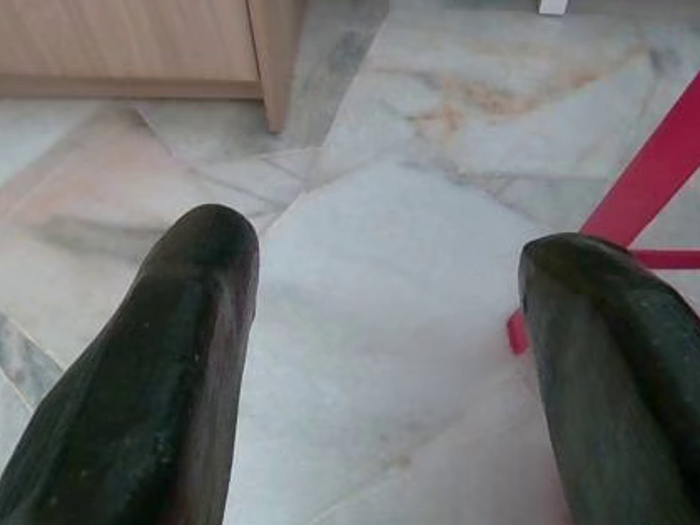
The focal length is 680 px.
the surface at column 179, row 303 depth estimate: 7.1 cm
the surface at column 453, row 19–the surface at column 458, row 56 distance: 8.0 cm
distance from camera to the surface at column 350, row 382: 68.8 cm
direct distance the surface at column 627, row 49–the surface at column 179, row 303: 100.5 cm
